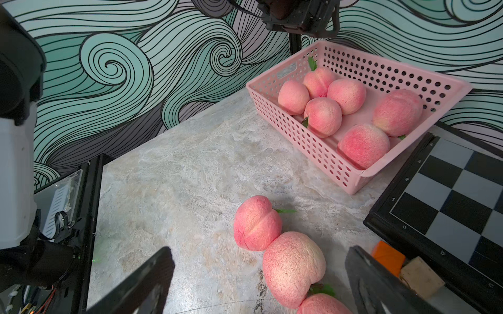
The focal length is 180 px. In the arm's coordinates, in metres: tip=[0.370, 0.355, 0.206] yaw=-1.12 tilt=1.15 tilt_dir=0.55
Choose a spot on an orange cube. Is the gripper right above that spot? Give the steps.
Orange cube: pixel (386, 255)
Spot straight below the gripper: (284, 282)
Offset right in the picture: about 0.128 m
Offset up in the picture: about 0.028 m
Picture right, in the arm's axes = (cos(yaw), sin(yaw)) = (cos(-1.12), sin(-1.12)) = (0.436, -0.900)
Picture up, in the arm's axes = (-sin(yaw), cos(yaw)) = (0.900, 0.436)
Move = offset right * picture right + offset up * picture up = 0.128 * (0.436, -0.900) + 0.028 * (0.900, 0.436) = (0.081, -0.103) m
Target = tip + move = (0.370, 0.355) + (0.081, -0.103) = (0.451, 0.252) m
Distance to move = sqrt(0.081^2 + (-0.103)^2) = 0.131 m
Lined up (within 0.02 m)? 0.131 >= 0.02, so no
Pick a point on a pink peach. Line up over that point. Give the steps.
Pink peach: pixel (346, 89)
Spot straight below the gripper: (284, 282)
Offset right in the picture: about 0.157 m
Offset up in the picture: about 0.308 m
Picture right, in the arm's axes = (cos(yaw), sin(yaw)) = (cos(-1.12), sin(-1.12)) = (0.436, -0.900)
Picture up, in the arm's axes = (-sin(yaw), cos(yaw)) = (0.900, 0.436)
Move = offset right * picture right + offset up * picture up = 0.157 * (0.436, -0.900) + 0.308 * (0.900, 0.436) = (0.346, -0.007) m
Target = tip + move = (0.370, 0.355) + (0.346, -0.007) = (0.716, 0.348) m
Distance to move = sqrt(0.346^2 + (-0.007)^2) = 0.346 m
Lined up to begin with (within 0.02 m)? 0.346 >= 0.02, so no
